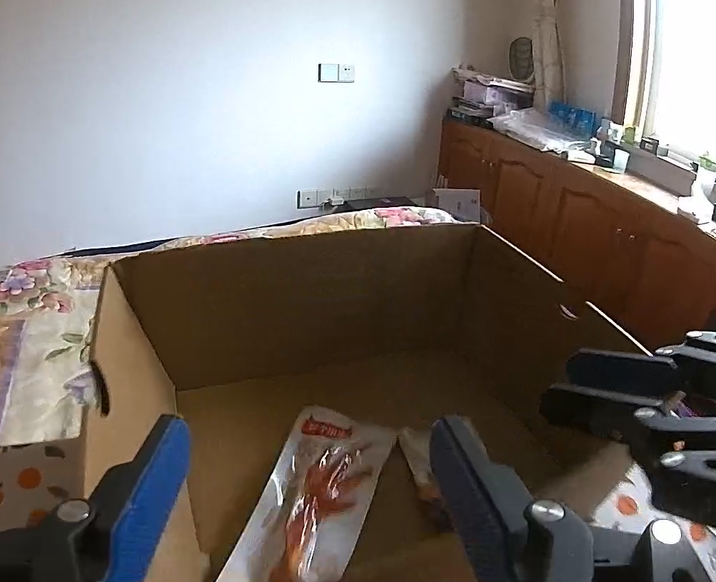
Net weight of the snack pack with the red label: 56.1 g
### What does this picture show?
A robot gripper is held over an open cardboard box with a couple of snack packs inside, in a room with wooden cabinets by a window.

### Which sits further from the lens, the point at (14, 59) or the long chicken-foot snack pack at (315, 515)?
The point at (14, 59).

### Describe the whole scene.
An open brown cardboard box sits on a floral cloth, with packaged snacks lying inside it and black gripper fingers reaching in from the edges of the view. Behind it is a pale wall with sockets and switches. On the right, reddish-brown wooden cabinets with assorted items on top run along below a bright window.

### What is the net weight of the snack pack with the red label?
The snack pack with the red label has a net weight of 56.1 g.

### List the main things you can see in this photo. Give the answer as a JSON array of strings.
["open cardboard box", "clear-fronted snack pack with a red label", "second small pack, partly hidden", "black gripper fingers", "floral cloth", "wooden cabinets", "window", "curtain", "wall sockets and switches", "clutter on the cabinet top"]

